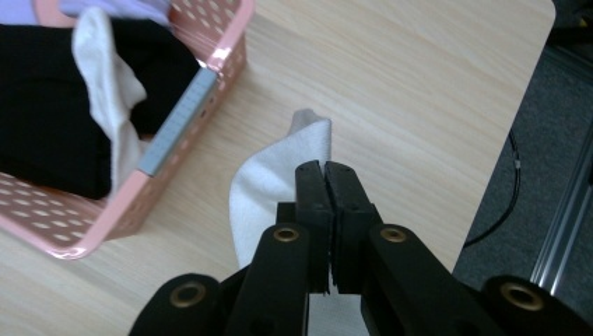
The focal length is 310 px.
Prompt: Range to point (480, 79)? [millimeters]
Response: roughly 307 mm

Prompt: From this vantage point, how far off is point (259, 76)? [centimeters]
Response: roughly 29.0 cm

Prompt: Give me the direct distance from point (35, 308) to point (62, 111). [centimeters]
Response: roughly 16.0 cm

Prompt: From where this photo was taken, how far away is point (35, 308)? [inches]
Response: roughly 9.5 in

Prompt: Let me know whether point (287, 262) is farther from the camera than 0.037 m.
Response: yes

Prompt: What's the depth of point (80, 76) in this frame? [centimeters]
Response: roughly 24.8 cm

